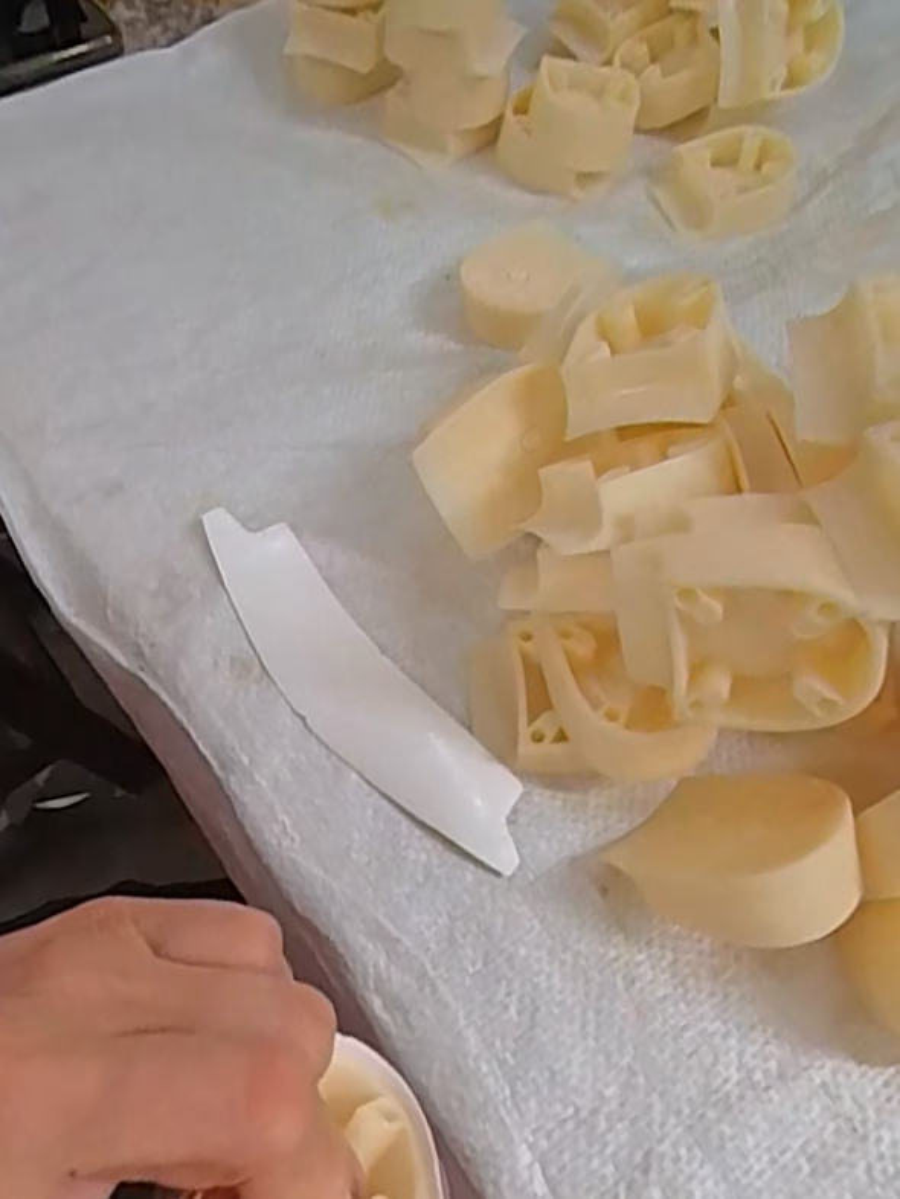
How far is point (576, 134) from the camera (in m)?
0.38
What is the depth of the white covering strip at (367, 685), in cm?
28.2
